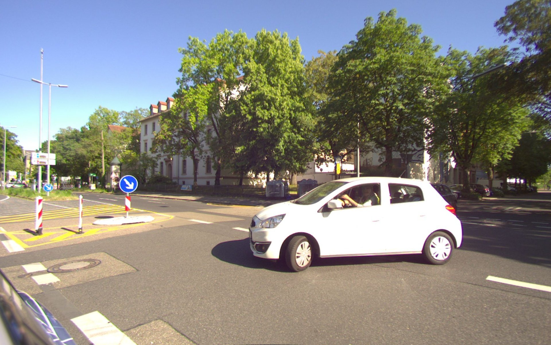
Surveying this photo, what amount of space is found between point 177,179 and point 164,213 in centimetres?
3777

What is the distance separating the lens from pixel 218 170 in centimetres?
3503

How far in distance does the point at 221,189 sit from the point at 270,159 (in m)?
9.90

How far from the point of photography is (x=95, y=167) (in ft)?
174

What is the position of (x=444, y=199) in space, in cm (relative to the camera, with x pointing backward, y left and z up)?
(-488, -296, -47)

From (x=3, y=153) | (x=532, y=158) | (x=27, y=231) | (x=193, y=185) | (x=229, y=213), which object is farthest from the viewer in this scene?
(x=532, y=158)

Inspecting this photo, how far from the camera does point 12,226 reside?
8.76 m

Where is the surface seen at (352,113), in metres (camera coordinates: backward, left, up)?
(-15.39, -4.39, 3.01)

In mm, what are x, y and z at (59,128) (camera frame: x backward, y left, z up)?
(-72208, 53282, 10542)

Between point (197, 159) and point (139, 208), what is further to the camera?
point (197, 159)

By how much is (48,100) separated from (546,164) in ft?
285

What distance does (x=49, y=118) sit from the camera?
892 inches

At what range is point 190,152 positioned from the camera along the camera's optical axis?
118 feet

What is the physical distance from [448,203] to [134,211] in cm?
1195

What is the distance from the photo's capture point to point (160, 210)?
44.4 feet

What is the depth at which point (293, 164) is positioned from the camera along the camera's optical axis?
27.5 m

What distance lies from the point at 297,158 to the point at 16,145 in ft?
173

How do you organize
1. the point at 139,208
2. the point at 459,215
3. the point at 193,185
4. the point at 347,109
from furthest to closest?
the point at 193,185 → the point at 347,109 → the point at 139,208 → the point at 459,215

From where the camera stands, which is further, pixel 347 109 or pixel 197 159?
pixel 197 159

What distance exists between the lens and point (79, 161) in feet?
176

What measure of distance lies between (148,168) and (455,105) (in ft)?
174

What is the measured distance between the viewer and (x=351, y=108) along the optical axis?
15812 mm

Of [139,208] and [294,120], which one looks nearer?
[139,208]
